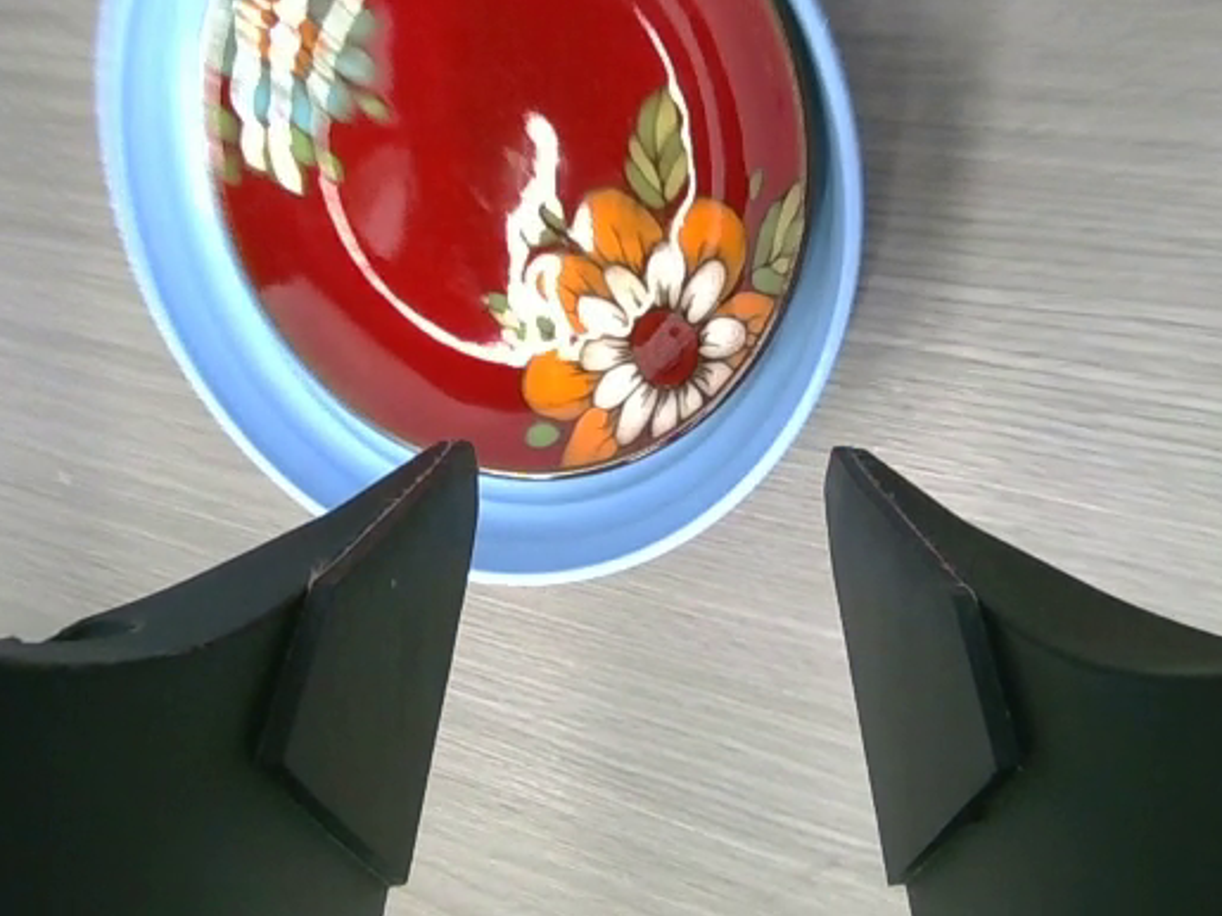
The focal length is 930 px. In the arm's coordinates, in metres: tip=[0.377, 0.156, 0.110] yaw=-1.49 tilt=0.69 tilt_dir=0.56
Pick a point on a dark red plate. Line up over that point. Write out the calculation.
Dark red plate: at (508, 138)
Spot straight below the gripper: (750, 359)
Offset right in the image ≈ -0.063 m
Offset up in the image ≈ 0.045 m
Image right, in the arm's axes = (cos(yaw), sin(yaw)) = (cos(-1.49), sin(-1.49)) = (0.081, -0.997)
Image up, in the arm's axes = (-sin(yaw), cos(yaw)) = (0.997, 0.081)
Move = offset right × image right + offset up × image up = -0.063 × (0.081, -0.997) + 0.045 × (0.997, 0.081) = (0.040, 0.066) m
Goal = tip + move = (0.377, 0.156) + (0.040, 0.066) = (0.417, 0.222) m
Length of the move = √(0.040² + 0.066²) = 0.077 m
Lined up already (within 0.02 m)? 0.077 ≥ 0.02, so no
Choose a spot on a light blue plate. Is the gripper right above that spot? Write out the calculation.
Light blue plate: at (599, 523)
Spot straight below the gripper: (750, 359)
Offset right in the image ≈ -0.039 m
Offset up in the image ≈ -0.048 m
Image right, in the arm's axes = (cos(yaw), sin(yaw)) = (cos(-1.49), sin(-1.49)) = (0.081, -0.997)
Image up, in the arm's axes = (-sin(yaw), cos(yaw)) = (0.997, 0.081)
Move = offset right × image right + offset up × image up = -0.039 × (0.081, -0.997) + (-0.048) × (0.997, 0.081) = (-0.051, 0.035) m
Goal = tip + move = (0.377, 0.156) + (-0.051, 0.035) = (0.326, 0.191) m
Length of the move = √((-0.051)² + 0.035²) = 0.062 m
Lined up (within 0.02 m)? 0.062 ≥ 0.02, so no
